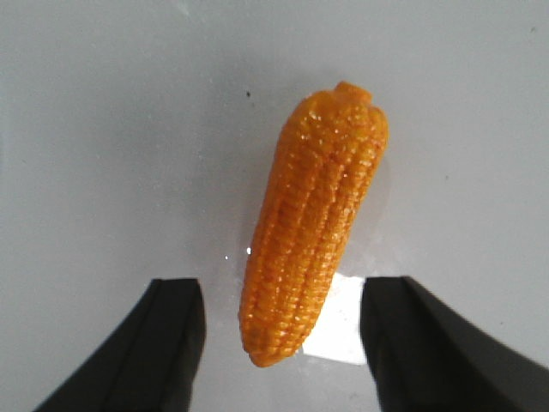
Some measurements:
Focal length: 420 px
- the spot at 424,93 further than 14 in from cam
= no
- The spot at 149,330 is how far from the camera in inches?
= 3.5
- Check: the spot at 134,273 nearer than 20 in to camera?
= yes
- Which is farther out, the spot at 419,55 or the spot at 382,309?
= spot at 419,55
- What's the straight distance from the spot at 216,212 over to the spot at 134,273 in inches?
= 2.1
